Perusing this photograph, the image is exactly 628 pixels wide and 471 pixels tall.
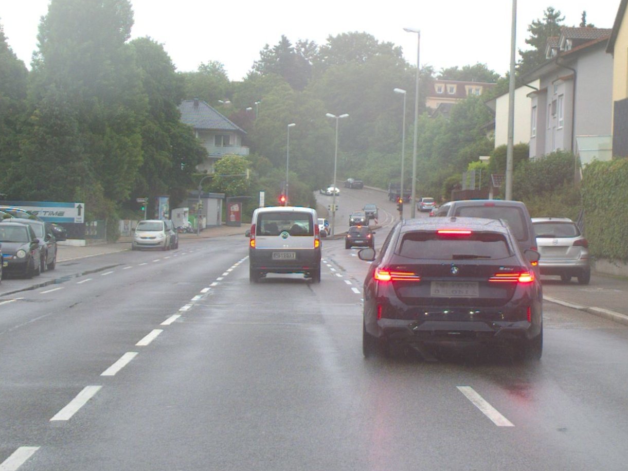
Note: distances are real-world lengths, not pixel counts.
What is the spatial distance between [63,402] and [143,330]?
29.2ft

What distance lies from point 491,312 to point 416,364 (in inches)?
40.9

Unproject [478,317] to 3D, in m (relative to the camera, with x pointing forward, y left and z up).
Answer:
(17.47, -1.62, -0.81)

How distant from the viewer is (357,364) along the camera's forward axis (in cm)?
1843

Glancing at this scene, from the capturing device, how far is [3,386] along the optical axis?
50.9ft

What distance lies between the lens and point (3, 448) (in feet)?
37.8

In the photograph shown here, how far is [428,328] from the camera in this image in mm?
17485

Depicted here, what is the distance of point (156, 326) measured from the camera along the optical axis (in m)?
24.6

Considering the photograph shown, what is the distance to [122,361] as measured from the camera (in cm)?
1862

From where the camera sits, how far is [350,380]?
17.6 m

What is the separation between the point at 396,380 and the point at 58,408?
452cm

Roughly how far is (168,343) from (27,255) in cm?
2339

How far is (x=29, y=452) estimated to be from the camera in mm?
11406

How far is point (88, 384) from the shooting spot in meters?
15.8

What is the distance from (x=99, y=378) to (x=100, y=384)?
63 cm

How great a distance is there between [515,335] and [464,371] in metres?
0.65

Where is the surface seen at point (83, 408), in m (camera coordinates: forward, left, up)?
(14.00, 1.83, -1.36)

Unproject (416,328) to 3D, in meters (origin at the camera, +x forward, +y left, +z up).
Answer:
(17.59, -1.02, -0.92)
